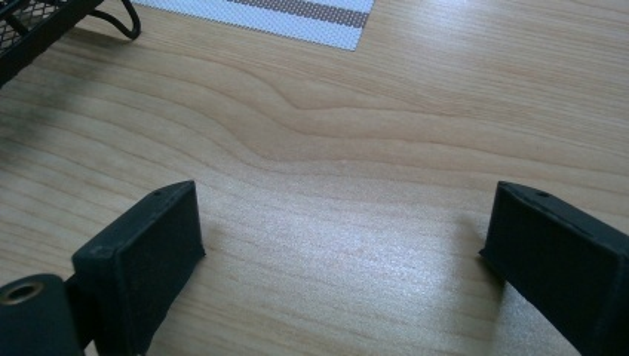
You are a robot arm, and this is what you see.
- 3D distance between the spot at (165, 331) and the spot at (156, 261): 0.04m
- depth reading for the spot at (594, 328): 0.06m
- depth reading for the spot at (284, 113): 0.12m
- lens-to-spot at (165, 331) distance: 0.09m
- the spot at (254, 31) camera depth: 0.14m
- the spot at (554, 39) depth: 0.14m
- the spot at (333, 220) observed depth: 0.10m
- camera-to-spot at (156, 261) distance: 0.07m
